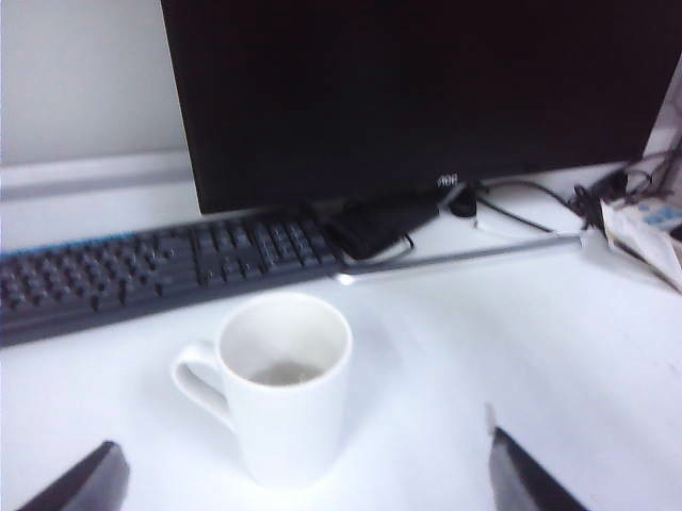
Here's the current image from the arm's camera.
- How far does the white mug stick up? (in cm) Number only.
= 12.2
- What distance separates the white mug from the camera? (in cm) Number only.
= 36.4
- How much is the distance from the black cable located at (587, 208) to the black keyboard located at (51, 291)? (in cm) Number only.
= 66.5
